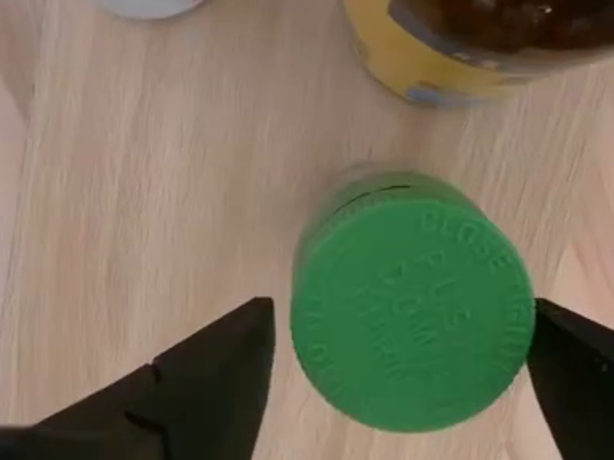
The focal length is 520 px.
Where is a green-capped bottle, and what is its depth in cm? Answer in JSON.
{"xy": [411, 321], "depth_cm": 9.3}
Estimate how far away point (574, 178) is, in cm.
18.6
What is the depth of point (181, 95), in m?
0.180
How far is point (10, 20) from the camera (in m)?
0.219
